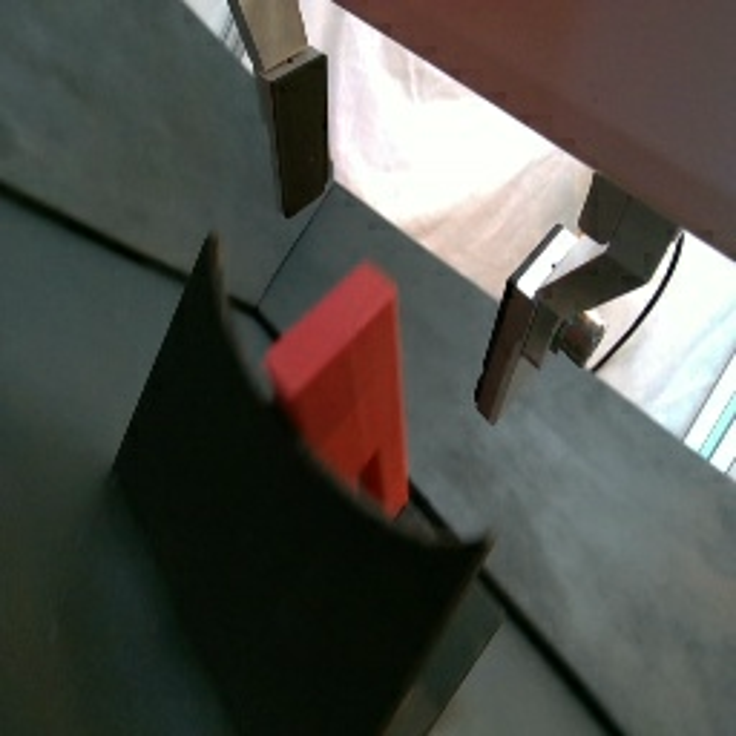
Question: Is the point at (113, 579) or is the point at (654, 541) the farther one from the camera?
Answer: the point at (654, 541)

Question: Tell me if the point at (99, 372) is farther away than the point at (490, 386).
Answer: yes

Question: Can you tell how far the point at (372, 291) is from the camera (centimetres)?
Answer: about 13.4 centimetres

